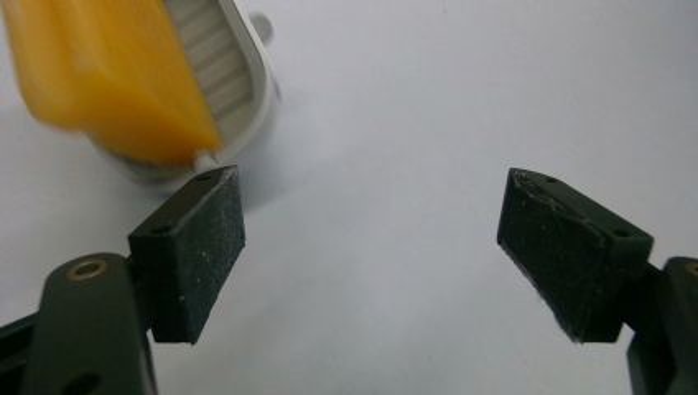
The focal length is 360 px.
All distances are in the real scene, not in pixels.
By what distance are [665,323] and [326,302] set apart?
0.14 meters

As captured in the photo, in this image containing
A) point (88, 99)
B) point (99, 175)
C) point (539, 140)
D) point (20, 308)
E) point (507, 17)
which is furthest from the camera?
point (507, 17)

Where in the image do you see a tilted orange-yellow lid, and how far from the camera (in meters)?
(155, 81), 0.137 meters

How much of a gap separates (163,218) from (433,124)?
0.685ft

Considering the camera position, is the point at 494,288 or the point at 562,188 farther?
the point at 494,288

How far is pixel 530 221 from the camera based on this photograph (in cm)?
9.1

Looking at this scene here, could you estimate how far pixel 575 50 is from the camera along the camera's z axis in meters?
0.32

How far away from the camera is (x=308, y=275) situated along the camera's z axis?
18.8 cm

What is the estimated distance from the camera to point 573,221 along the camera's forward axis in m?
0.08

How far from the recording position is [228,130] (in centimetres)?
17.7

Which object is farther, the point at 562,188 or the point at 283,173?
the point at 283,173

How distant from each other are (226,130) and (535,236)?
0.15 m

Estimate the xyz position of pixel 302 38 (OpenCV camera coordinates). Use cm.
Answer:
(-3.3, -11.6, 26.1)

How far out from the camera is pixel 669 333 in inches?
2.36

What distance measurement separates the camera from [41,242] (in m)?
0.17

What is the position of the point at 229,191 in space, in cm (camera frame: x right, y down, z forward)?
(-3.3, -0.1, 10.0)

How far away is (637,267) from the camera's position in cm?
7.0

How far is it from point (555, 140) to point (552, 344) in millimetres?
149
